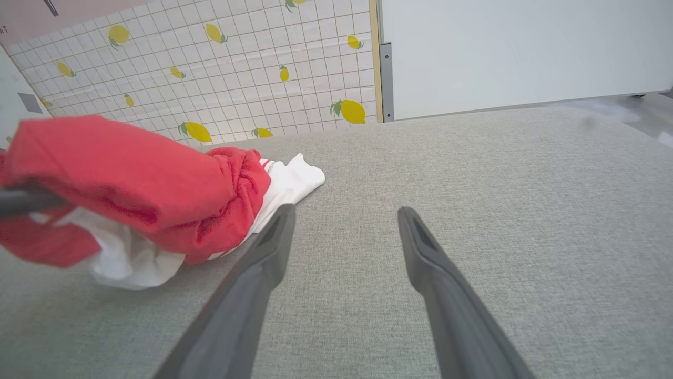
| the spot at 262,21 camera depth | 76 centimetres |
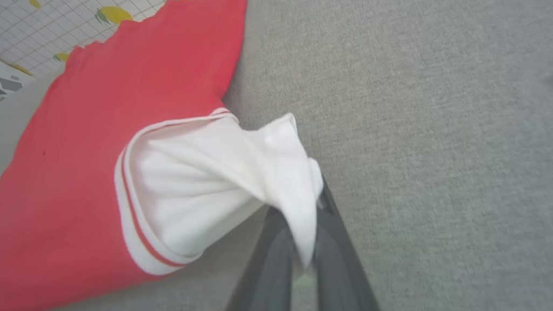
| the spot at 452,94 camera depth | 16 centimetres |
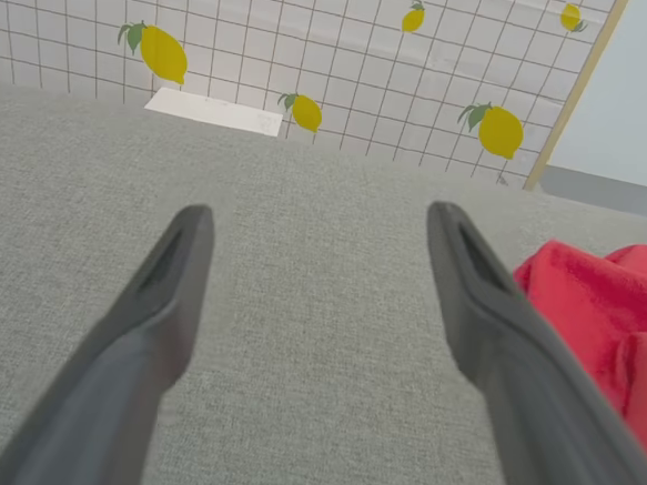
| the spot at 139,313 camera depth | 8 centimetres |
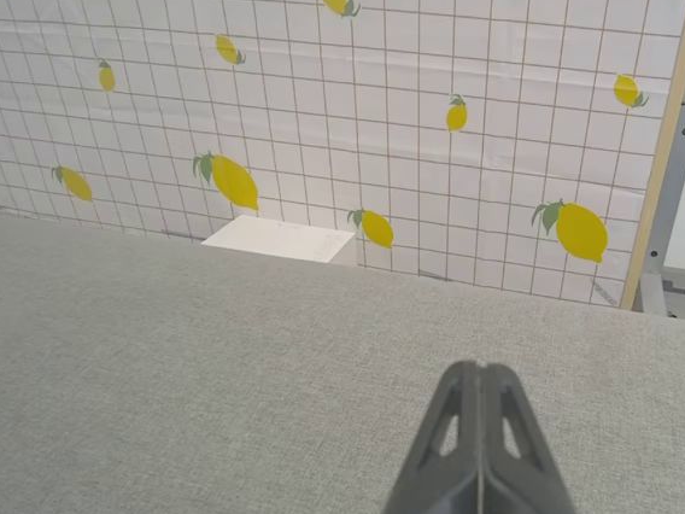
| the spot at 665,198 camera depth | 96 centimetres |
